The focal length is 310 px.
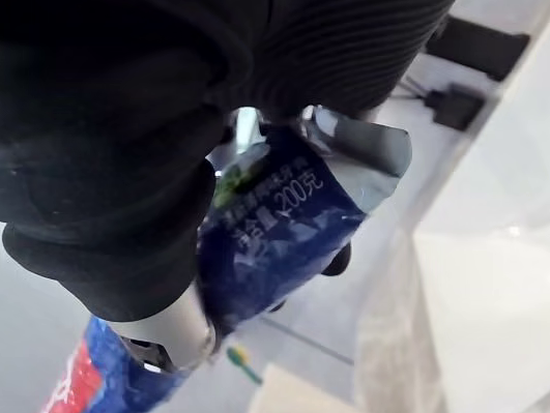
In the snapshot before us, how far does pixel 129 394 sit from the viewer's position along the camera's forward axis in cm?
8.2

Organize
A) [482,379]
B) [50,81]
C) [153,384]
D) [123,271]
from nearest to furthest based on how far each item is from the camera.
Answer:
[50,81]
[123,271]
[153,384]
[482,379]

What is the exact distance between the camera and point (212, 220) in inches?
3.54

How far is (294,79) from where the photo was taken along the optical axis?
7.4 cm

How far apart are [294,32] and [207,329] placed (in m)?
0.077

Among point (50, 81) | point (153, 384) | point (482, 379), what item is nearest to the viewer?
point (50, 81)

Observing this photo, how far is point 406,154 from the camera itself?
0.308 feet

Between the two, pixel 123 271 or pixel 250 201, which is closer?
pixel 123 271

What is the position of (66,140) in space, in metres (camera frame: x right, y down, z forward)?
(-0.029, -0.009, 0.041)

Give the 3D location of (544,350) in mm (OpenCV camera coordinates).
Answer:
(180, 97, 219)

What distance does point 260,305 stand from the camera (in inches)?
3.68

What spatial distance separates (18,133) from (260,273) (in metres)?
0.065

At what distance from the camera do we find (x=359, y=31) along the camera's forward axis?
0.207ft

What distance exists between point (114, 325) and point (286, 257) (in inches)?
1.87

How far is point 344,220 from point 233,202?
3.2 cm

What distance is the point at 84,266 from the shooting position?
54 millimetres

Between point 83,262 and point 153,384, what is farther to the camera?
point 153,384

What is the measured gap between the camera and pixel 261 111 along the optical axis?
0.084 m

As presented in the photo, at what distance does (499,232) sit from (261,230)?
0.362 meters

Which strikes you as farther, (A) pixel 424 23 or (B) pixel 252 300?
(B) pixel 252 300

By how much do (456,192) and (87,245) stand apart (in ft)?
1.280

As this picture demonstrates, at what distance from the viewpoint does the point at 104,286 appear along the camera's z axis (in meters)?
0.059

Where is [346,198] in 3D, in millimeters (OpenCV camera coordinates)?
(19, -2, 88)
